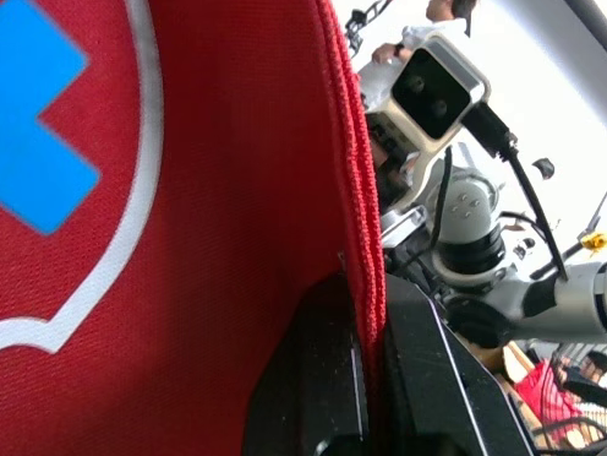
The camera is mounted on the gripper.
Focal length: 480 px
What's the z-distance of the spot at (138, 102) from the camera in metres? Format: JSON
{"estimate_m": 0.099}
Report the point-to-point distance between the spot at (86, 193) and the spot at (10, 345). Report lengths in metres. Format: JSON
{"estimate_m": 0.031}
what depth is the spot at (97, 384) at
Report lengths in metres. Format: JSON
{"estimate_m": 0.091}
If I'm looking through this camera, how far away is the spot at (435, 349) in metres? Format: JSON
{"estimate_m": 0.065}
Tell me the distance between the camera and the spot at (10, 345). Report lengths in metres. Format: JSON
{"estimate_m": 0.087}
